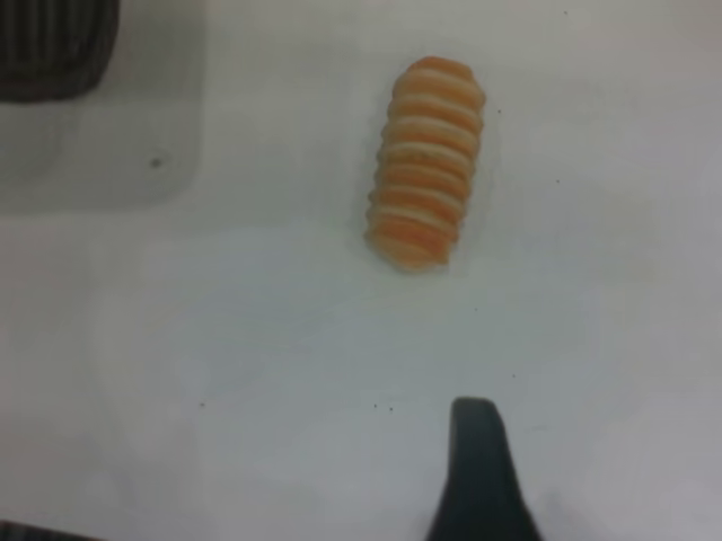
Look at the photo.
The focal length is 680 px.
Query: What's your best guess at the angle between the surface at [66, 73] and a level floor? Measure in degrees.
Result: 75
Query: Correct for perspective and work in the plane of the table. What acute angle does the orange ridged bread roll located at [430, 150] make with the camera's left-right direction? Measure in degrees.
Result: 79
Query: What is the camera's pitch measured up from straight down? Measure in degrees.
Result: 19
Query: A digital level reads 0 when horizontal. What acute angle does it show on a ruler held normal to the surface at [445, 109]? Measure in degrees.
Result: 80
